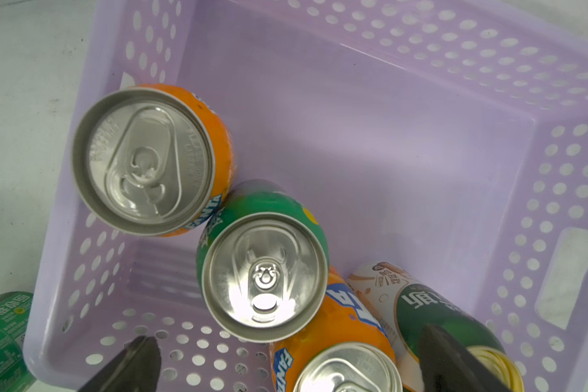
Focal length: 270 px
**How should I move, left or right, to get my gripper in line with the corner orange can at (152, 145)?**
Left.

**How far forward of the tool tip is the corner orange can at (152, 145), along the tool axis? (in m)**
0.042 m.

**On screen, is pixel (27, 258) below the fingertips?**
No.

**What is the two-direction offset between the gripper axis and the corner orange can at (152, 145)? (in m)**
Left: 0.048 m, up: 0.054 m.

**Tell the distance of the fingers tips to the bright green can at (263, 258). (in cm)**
3.2 cm.

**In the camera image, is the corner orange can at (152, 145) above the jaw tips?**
Yes.

